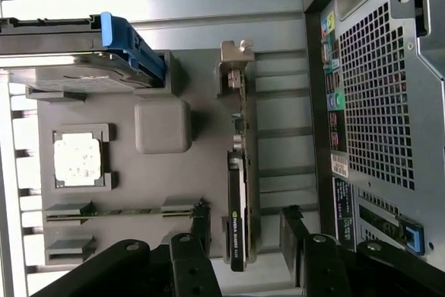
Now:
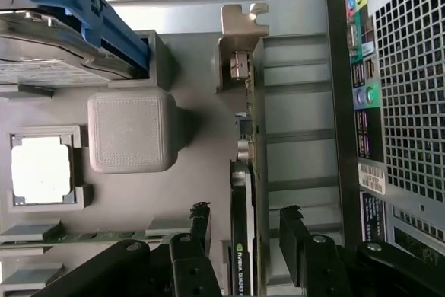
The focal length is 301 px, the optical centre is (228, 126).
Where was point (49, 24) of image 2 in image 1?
[111, 58]
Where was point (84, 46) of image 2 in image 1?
[126, 68]
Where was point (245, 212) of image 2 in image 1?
[238, 189]
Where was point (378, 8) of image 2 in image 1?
[341, 34]
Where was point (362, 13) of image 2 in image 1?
[332, 35]
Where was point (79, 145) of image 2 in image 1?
[107, 140]
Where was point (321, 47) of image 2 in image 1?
[301, 60]
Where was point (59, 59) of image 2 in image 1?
[106, 76]
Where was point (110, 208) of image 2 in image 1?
[132, 190]
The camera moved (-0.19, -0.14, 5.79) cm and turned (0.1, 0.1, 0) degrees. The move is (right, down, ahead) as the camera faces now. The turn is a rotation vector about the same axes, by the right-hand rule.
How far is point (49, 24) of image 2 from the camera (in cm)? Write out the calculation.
In image 1: (111, 58)
Lens distortion: small
Corrected for the turn = (111, 58) rotated by (-0.1, -0.1, 0) degrees = (110, 59)
Parallax in x = 110 − 49 = 61 px
Pixels from centre = 110 − 228 = -118 px
Depth = (focal length × move right − pixels from centre × move ahead) ÷ parallax = (301 × (-0.19) − (-118) × 5.79) ÷ 61 = (-57.19 − (-683.22)) ÷ 61 = 626.03 ÷ 61 = 10.3 cm
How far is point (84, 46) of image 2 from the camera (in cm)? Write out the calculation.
In image 1: (126, 68)
Lens distortion: small
Corrected for the turn = (126, 68) rotated by (-0.1, -0.1, 0) degrees = (125, 69)
Parallax in x = 125 − 84 = 41 px
Pixels from centre = 125 − 228 = -103 px
Depth = (focal length × move right − pixels from centre × move ahead) ÷ parallax = (301 × (-0.19) − (-103) × 5.79) ÷ 41 = (-57.19 − (-596.37)) ÷ 41 = 539.18 ÷ 41 = 13.2 cm
